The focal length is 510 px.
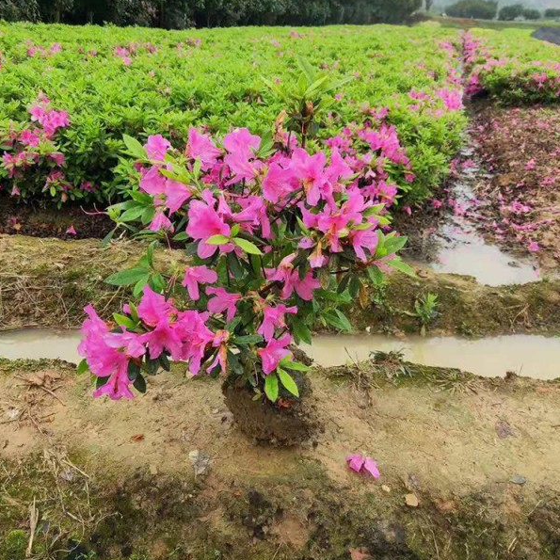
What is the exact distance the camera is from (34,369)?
121 inches

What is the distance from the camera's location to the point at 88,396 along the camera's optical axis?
2877 millimetres

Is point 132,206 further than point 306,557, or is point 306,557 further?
point 306,557

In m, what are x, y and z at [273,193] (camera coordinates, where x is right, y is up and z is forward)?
(-0.02, 0.25, 1.48)

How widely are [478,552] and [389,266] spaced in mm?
1398

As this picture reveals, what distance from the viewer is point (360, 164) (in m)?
4.48

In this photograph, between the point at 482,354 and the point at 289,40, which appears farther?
the point at 289,40

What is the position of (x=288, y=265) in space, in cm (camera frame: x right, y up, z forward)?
(2, 4, 151)

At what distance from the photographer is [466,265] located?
16.2ft

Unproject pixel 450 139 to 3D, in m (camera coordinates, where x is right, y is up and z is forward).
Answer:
(2.09, 1.72, 6.29)

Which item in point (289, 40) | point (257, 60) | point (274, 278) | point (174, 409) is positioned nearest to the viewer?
point (274, 278)

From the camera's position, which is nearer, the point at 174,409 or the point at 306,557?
the point at 306,557

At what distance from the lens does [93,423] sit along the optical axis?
8.93ft

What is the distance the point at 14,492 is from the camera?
236 centimetres

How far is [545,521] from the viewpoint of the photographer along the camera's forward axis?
7.47 ft

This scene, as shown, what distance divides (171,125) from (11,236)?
1.68 metres

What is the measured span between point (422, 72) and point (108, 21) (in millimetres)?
13220

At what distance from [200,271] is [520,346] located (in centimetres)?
302

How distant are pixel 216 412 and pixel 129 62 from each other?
659 centimetres

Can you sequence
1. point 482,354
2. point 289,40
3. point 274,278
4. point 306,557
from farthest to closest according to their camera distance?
point 289,40 > point 482,354 > point 306,557 > point 274,278

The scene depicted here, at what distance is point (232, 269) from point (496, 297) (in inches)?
120

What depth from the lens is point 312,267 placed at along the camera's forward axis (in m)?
1.52

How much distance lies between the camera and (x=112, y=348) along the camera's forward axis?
1.52 m
